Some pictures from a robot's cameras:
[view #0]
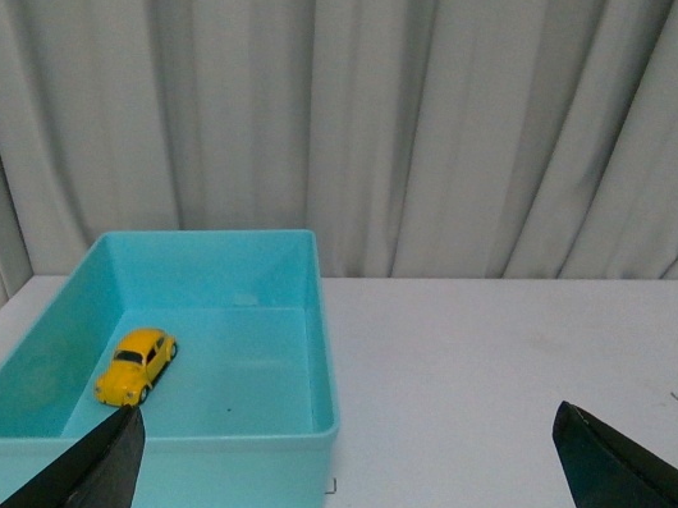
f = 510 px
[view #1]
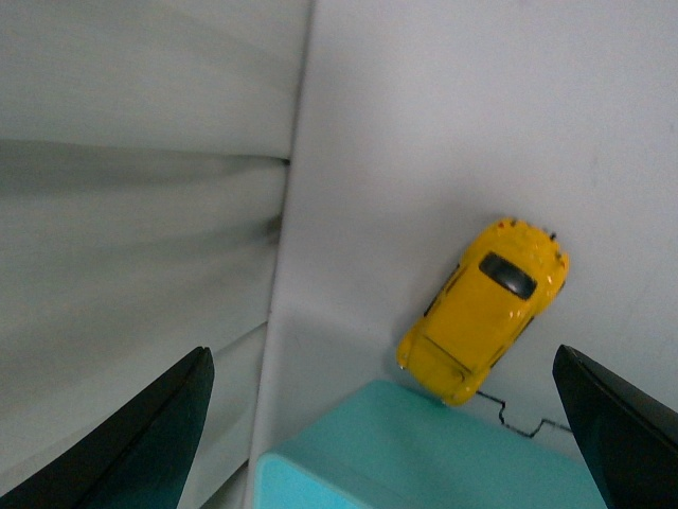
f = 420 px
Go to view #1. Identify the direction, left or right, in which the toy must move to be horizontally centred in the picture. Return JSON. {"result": "left"}
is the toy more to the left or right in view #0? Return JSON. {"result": "left"}
